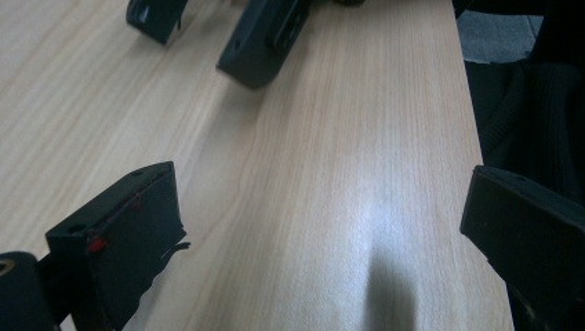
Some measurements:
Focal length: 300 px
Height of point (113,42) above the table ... 0.0 cm.
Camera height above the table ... 12.1 cm.
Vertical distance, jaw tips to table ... 2.1 cm.
